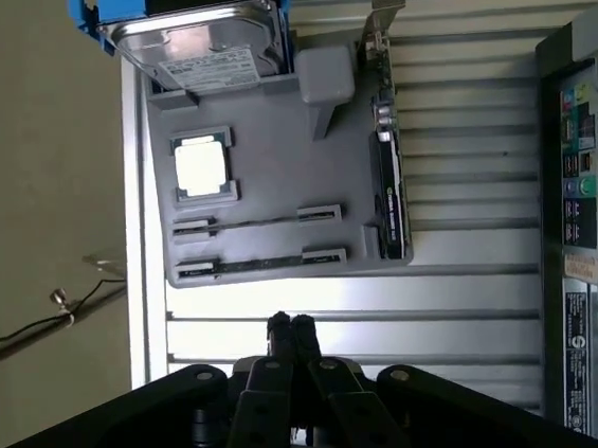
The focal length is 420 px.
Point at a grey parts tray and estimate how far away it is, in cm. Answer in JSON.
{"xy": [288, 203], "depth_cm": 35.7}
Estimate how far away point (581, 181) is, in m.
0.305
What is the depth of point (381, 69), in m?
0.284
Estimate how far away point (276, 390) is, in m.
0.096
